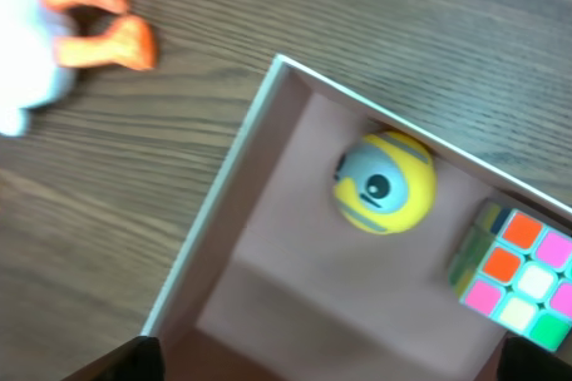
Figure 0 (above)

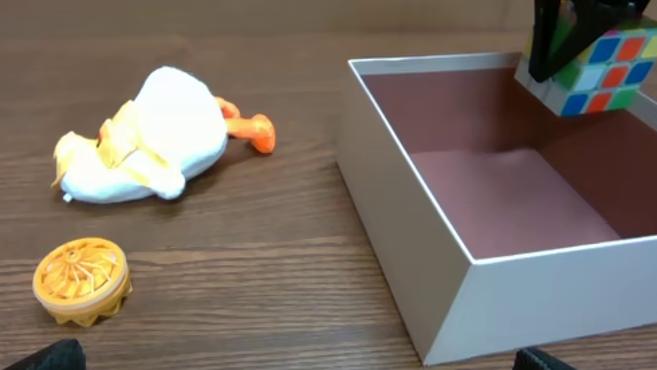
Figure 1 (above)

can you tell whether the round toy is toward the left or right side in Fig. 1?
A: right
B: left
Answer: B
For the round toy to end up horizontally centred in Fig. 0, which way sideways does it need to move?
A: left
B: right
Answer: A
